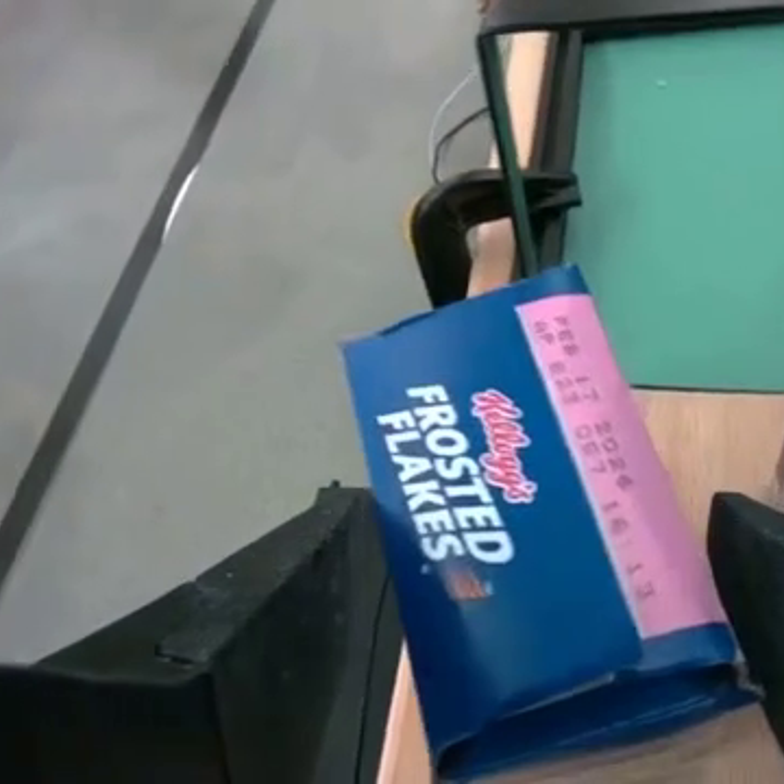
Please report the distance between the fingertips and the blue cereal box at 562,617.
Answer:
24 mm
